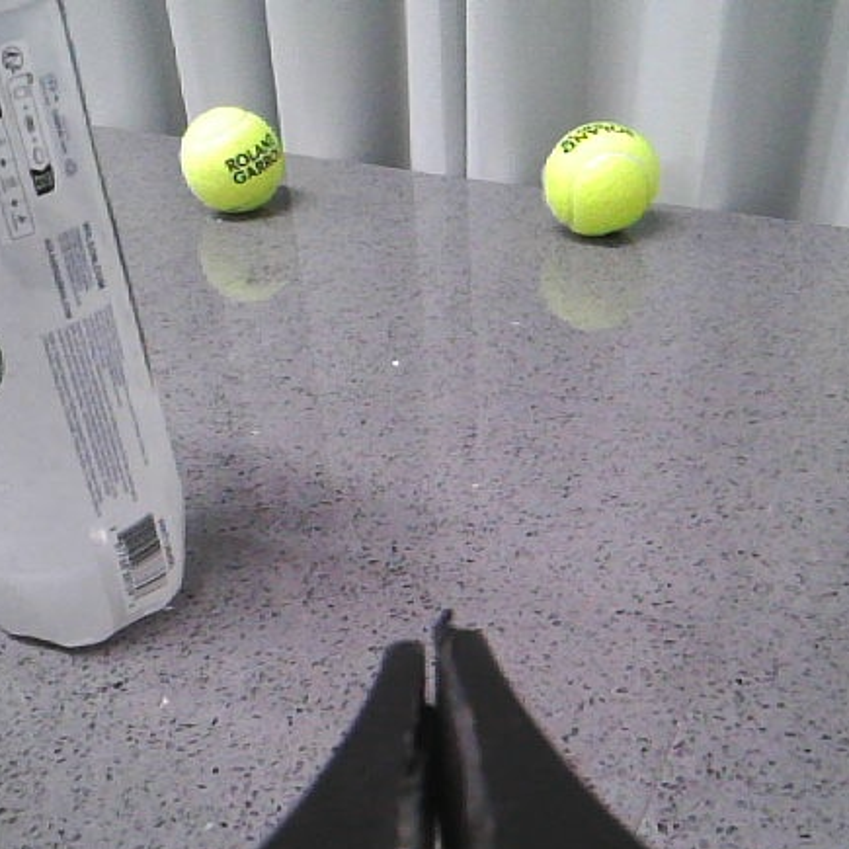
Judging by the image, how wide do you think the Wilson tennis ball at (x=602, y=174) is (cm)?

Around 6.6 cm

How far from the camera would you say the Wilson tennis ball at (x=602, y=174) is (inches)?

Around 22.2 in

